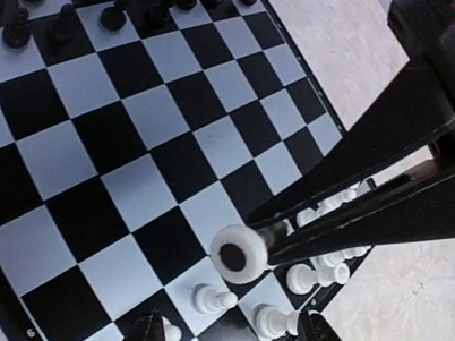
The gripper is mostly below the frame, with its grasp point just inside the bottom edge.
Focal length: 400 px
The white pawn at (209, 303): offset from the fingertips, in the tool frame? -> 0.9 cm to the left, 7.2 cm down and 7.1 cm forward
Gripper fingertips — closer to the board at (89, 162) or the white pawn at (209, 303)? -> white pawn
